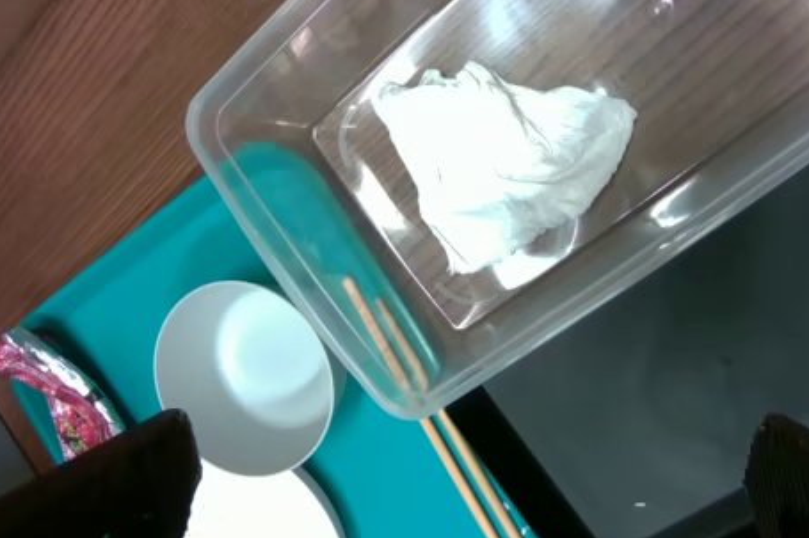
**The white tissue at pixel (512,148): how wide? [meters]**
0.12m

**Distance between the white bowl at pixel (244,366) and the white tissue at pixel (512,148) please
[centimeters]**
23cm

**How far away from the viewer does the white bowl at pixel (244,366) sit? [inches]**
15in

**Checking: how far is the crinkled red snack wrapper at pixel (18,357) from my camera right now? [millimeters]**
392mm

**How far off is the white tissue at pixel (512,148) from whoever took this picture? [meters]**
0.31m

